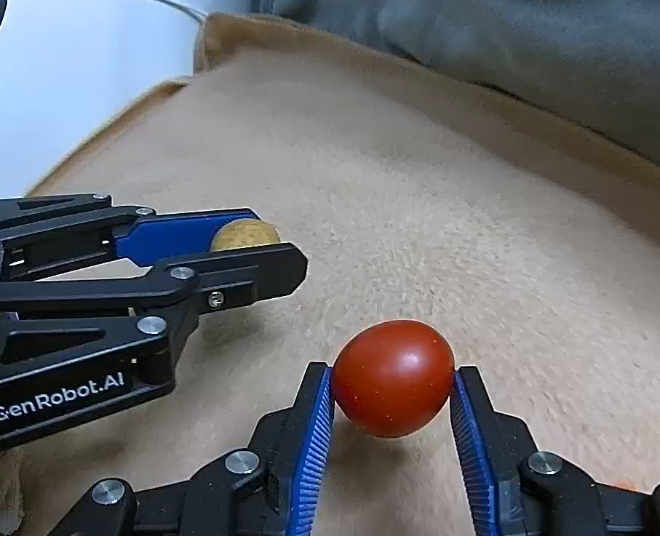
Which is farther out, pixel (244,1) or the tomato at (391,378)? Pixel (244,1).
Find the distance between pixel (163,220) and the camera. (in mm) 157mm.
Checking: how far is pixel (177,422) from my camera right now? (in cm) 17.4cm.
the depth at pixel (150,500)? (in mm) 73mm.
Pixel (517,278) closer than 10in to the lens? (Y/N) Y.
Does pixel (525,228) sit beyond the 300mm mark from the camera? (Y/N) N.
